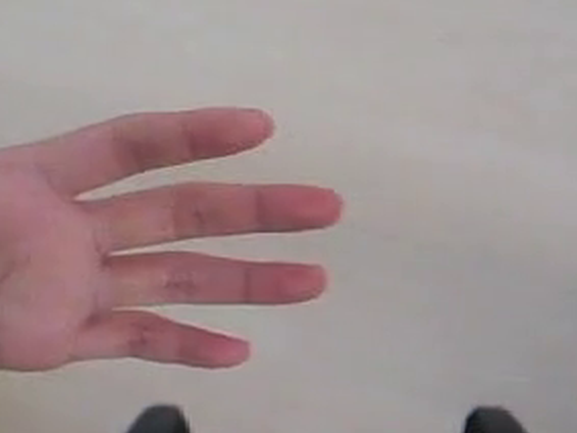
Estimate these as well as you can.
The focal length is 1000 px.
Checking: how far is the surface at (206,146) from my camera right now in inches? Answer: 13.3 inches.
Please report the distance between the lens and the surface at (374,80). Give it in inches. Answer: 22.6 inches.
Distance to the surface at (445,74) exceeds distance to the surface at (66,431) by how much in inches? Answer: 3.6 inches.
The surface at (543,115) further away than the surface at (137,9)? (yes/no) Answer: No.
i need the depth for the surface at (217,423)
Give it in inches. Answer: 17.6 inches.
